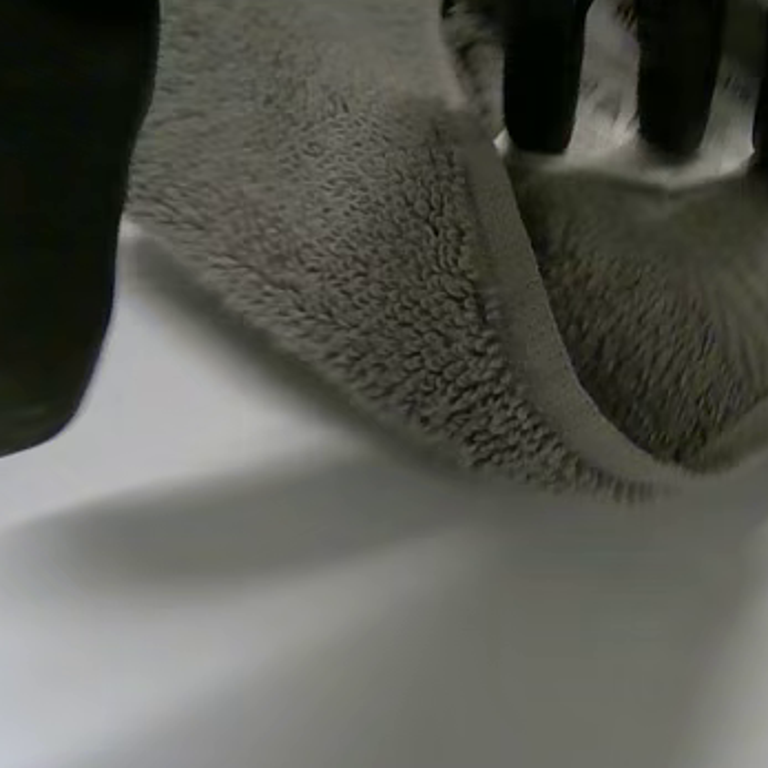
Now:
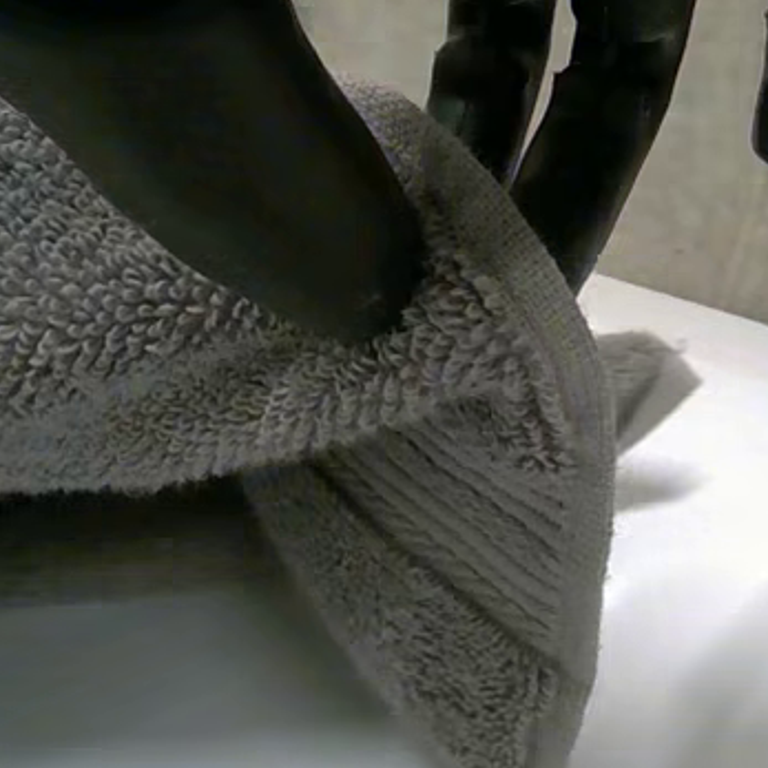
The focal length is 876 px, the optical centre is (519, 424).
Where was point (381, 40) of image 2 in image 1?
out of view
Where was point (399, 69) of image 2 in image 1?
out of view
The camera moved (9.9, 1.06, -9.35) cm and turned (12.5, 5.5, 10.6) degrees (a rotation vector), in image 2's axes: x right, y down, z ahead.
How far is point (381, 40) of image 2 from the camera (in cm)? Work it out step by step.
In image 1: out of view, so can't triangulate
Depth by eye ~ 87.4 cm
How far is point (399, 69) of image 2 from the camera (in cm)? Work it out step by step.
In image 1: out of view, so can't triangulate
Depth by eye ~ 86.9 cm
